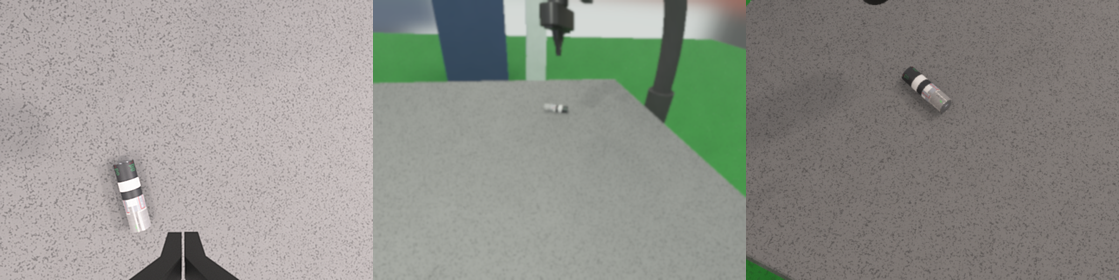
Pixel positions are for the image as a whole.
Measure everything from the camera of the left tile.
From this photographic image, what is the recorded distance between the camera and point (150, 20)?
11.52 inches

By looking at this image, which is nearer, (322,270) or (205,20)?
(205,20)

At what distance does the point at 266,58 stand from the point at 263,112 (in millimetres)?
66

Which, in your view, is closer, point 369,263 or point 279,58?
point 279,58

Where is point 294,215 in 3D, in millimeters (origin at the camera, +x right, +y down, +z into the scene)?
(133, 93, 331)

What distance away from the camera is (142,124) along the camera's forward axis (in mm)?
288

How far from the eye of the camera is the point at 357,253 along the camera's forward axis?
35.2cm

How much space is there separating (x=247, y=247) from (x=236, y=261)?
0.020 m

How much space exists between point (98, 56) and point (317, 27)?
0.276m

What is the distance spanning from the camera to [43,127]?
0.264 metres

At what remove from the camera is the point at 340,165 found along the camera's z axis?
0.349 meters

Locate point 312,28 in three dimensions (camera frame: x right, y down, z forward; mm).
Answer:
(162, -143, 344)

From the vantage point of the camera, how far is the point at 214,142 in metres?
0.308

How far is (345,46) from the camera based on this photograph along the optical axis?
14.01 inches

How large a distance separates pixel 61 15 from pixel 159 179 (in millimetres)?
195

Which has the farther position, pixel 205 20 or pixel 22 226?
pixel 205 20

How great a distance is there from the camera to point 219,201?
0.307 meters
